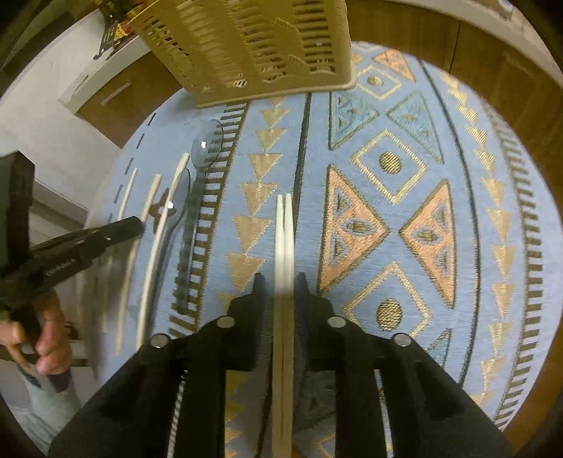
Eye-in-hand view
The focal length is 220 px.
**Estimate, in the real 3D scene, the distance from the patterned cloth located at (415, 116) to the spot at (228, 142). Tell me briefly.**
From the patterned cloth located at (415, 116) to the spot at (228, 142) it is 6.6 inches.

**Looking at this photo, what's the depth of the patterned cloth located at (415, 116)? Tell me briefly.**
The depth of the patterned cloth located at (415, 116) is 5.4 inches.

**Is it the case that the spot at (396, 275) lies farther from the camera than the spot at (155, 395)? (yes/no)**
yes

